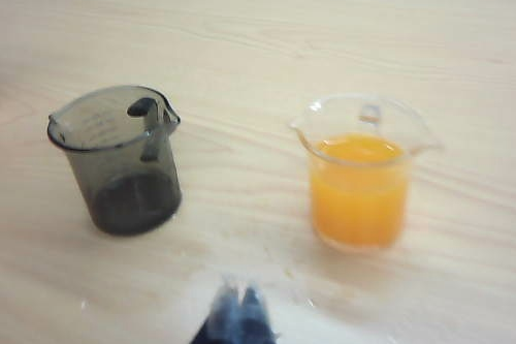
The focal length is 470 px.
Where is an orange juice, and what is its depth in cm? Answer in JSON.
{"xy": [358, 188], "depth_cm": 22.0}
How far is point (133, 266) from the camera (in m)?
0.238
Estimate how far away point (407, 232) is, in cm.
24.8
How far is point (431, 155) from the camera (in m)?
0.300
